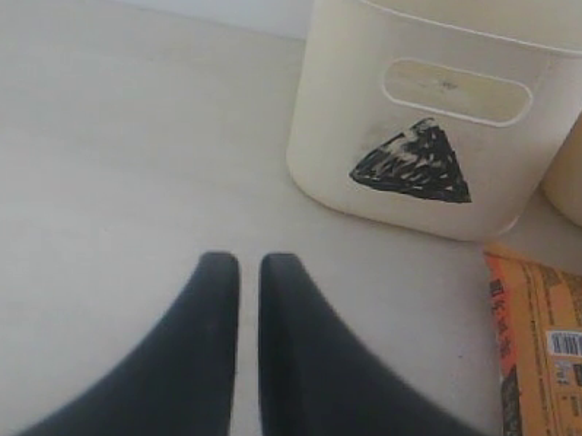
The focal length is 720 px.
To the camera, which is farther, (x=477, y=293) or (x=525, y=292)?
(x=477, y=293)

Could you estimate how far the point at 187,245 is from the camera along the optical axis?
420 millimetres

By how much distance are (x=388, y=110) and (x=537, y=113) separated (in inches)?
3.18

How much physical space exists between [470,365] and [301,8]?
1.273 feet

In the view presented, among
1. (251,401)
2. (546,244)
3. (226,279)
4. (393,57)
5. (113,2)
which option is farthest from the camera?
(113,2)

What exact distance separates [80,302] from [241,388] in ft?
0.905

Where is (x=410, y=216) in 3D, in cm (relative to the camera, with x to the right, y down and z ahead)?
(7.6, -0.1, 46.1)

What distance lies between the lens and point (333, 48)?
405 mm

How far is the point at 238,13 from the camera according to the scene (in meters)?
0.664

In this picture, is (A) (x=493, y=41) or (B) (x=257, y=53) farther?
(B) (x=257, y=53)

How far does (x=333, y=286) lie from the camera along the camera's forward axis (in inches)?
16.46

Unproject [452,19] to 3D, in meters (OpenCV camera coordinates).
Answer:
(0.140, -0.171, 0.612)

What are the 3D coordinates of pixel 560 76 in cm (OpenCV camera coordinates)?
(14.3, -7.5, 38.3)

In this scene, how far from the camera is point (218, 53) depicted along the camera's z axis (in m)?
0.624

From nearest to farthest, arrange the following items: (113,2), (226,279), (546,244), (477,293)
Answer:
(226,279)
(477,293)
(546,244)
(113,2)

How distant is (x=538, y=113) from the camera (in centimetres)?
40.2

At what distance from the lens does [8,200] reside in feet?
1.370

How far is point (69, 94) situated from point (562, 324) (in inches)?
14.30

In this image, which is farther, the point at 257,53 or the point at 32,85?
the point at 257,53

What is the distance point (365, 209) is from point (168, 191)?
4.96 inches

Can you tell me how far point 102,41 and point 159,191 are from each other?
21.3 cm

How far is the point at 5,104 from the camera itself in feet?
1.623

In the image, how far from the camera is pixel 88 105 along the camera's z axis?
514 mm
